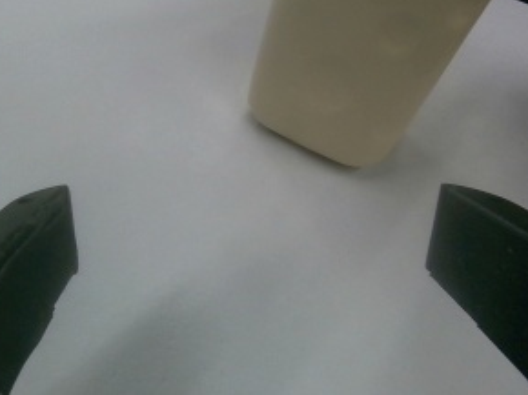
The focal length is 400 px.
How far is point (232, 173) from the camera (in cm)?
19.6
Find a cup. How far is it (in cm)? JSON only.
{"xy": [365, 48], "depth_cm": 16.2}
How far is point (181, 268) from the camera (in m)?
0.15
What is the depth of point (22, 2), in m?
0.28
